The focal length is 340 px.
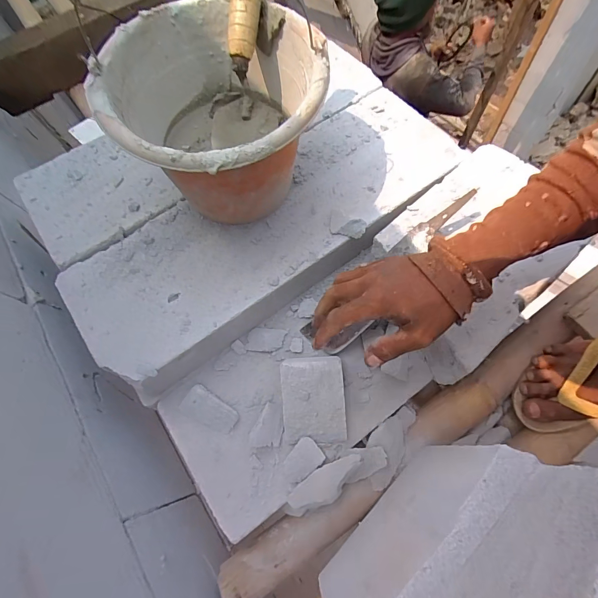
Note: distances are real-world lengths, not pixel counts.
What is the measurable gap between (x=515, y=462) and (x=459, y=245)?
174mm

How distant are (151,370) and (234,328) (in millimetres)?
126

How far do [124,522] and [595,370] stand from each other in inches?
22.34

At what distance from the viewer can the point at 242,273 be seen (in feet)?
1.488

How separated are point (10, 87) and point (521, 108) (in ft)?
8.841

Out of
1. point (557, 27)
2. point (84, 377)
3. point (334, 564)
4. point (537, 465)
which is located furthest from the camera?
point (557, 27)

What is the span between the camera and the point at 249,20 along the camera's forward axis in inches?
14.95

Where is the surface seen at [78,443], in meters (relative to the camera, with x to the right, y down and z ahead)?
(-0.255, 0.167, 0.397)

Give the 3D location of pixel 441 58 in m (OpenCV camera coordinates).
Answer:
(0.793, -1.340, 1.912)

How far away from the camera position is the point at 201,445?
1.425ft

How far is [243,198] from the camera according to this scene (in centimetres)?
40.8

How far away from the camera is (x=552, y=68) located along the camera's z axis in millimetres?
2021

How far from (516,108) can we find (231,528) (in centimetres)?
288.3

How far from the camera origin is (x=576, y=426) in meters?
0.424

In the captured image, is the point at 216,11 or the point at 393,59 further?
the point at 393,59

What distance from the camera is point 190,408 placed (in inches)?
17.56

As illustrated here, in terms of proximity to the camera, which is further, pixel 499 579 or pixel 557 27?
pixel 557 27

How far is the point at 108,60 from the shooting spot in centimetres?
36.4

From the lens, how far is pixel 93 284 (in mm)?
454

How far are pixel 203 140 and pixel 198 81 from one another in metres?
0.078

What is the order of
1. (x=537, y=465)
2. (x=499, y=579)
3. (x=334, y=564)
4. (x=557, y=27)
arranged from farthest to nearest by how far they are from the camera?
(x=557, y=27)
(x=334, y=564)
(x=537, y=465)
(x=499, y=579)

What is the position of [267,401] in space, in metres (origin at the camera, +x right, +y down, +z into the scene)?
(-0.041, 0.134, 0.451)

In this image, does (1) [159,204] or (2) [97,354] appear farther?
(1) [159,204]
